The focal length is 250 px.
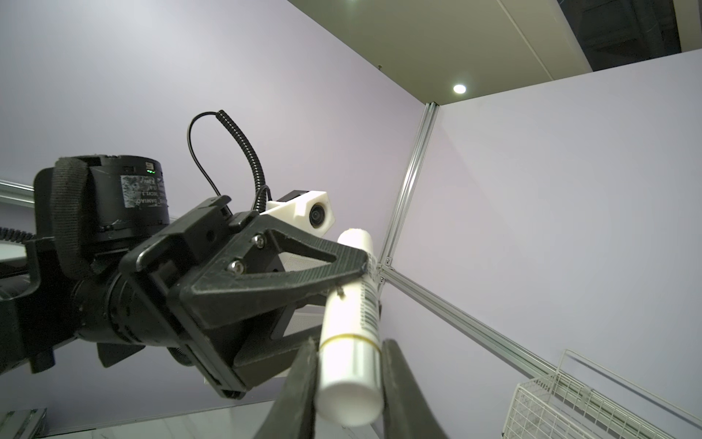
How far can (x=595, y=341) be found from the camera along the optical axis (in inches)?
16.08

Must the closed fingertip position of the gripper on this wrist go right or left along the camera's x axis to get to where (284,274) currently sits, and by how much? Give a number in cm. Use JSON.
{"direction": "left", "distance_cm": 3.0}

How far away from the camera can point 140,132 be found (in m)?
0.491

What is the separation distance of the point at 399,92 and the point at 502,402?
2.573ft

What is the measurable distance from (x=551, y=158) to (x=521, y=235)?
0.162 m

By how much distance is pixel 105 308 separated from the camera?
147 millimetres

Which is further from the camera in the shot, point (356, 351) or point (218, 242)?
point (218, 242)

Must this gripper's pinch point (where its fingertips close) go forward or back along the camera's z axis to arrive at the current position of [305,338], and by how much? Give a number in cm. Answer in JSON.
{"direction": "forward", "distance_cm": 3.4}

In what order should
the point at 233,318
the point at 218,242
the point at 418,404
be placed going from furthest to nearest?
the point at 218,242, the point at 233,318, the point at 418,404

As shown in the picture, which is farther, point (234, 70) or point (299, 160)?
point (299, 160)

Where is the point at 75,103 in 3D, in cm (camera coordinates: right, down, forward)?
(-49.0, -18.6, 44.3)

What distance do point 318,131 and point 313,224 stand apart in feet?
1.663

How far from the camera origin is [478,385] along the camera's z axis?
0.541 metres

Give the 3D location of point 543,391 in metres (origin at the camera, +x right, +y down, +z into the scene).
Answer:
(0.329, 0.276, 0.412)

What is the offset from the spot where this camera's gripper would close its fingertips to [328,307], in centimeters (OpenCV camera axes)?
(-0.9, -1.2, 1.3)

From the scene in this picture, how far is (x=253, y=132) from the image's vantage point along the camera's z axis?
59.3 cm

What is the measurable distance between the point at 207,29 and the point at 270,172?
0.999ft

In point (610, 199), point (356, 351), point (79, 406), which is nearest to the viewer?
point (356, 351)

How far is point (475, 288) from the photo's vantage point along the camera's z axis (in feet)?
1.943

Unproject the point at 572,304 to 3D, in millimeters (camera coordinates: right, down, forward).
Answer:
(405, 152, 442)

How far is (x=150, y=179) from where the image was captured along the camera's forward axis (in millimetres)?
181

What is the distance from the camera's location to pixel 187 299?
0.107 metres

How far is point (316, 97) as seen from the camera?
2.154 ft

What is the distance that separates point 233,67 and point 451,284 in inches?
28.35

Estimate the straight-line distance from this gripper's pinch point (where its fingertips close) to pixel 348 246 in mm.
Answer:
49

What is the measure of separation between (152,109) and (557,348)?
2.897 ft

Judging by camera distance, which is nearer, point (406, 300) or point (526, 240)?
point (526, 240)
